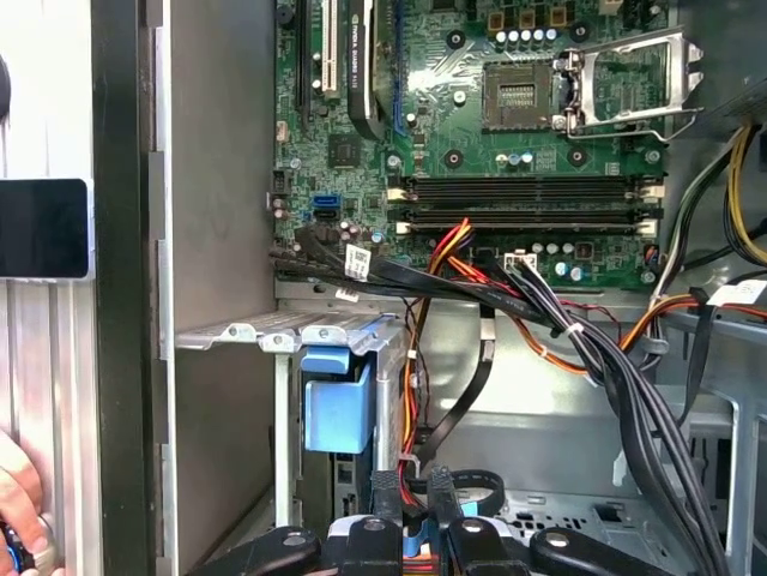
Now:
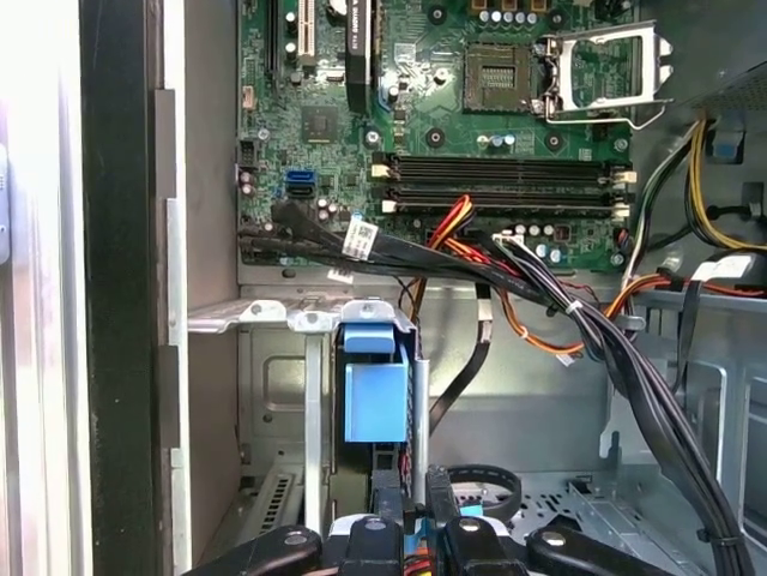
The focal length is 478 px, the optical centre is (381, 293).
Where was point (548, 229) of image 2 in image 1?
[567, 247]
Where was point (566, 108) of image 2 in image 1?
[588, 122]
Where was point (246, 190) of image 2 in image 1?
[277, 214]
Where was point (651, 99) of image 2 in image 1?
[679, 108]
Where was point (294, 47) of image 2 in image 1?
[319, 83]
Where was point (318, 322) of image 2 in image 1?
[282, 343]
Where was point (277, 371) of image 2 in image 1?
hidden
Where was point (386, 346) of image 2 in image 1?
[338, 367]
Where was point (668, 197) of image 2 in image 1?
[712, 210]
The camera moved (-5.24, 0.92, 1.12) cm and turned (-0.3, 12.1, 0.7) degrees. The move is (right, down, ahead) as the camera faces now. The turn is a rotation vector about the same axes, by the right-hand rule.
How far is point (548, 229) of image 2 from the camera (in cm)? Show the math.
Match in image 1: (567, 247)
Lens distortion: small
Corrected for the turn = (567, 247) rotated by (0.3, -12.1, -0.7) degrees = (458, 246)
Shift in x = 458 − 548 = -90 px
Pixels from centre = 458 − 381 = 77 px
Depth = (focal length × move right − pixels from centre × move ahead) / shift = (478 × (-5.24) − 77 × 1.12) / (-90) = (-2504.72 − 86.24) / (-90) = -2590.96 / (-90) = 28.8 cm
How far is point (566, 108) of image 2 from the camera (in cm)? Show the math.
Match in image 1: (588, 122)
Lens distortion: small
Corrected for the turn = (588, 122) rotated by (0.3, -12.1, -0.7) degrees = (475, 128)
Shift in x = 475 − 566 = -91 px
Pixels from centre = 475 − 381 = 94 px
Depth = (focal length × move right − pixels from centre × move ahead) / shift = (478 × (-5.24) − 94 × 1.12) / (-91) = (-2504.72 − 105.28) / (-91) = -2610 / (-91) = 28.7 cm
